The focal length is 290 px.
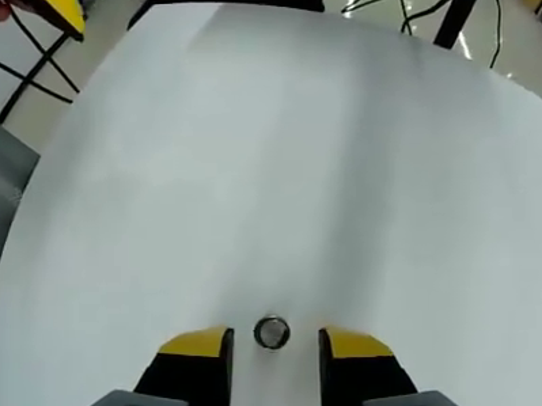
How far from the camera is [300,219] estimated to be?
0.628 feet

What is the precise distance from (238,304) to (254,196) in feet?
0.243

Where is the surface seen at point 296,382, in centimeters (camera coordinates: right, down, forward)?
(1.6, 11.0, 15.1)

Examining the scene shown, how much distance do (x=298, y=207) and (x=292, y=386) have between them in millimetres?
119

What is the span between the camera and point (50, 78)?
4.527 ft

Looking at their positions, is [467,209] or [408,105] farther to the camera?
[408,105]

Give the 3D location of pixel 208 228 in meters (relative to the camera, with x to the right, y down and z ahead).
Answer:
(-0.042, 0.017, 0.189)

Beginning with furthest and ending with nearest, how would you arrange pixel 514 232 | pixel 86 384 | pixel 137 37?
1. pixel 137 37
2. pixel 514 232
3. pixel 86 384

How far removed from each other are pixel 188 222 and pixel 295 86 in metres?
0.147

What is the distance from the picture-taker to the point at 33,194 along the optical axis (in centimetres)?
19.9

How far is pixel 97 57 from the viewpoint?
4.569 ft

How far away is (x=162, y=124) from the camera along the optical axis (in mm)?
222

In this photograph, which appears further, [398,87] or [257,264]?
[398,87]

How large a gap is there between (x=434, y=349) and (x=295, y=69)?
0.844ft

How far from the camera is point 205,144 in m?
0.214

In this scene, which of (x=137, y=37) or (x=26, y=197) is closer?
(x=26, y=197)

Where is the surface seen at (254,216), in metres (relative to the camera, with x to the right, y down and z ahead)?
(-0.011, 0.009, 0.192)

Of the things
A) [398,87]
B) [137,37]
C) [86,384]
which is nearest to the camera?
[86,384]

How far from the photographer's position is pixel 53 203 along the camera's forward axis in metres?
0.196

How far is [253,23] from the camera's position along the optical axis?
277 mm

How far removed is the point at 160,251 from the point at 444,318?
0.667 feet

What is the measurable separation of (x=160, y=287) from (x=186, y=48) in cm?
23.5

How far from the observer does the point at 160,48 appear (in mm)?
264
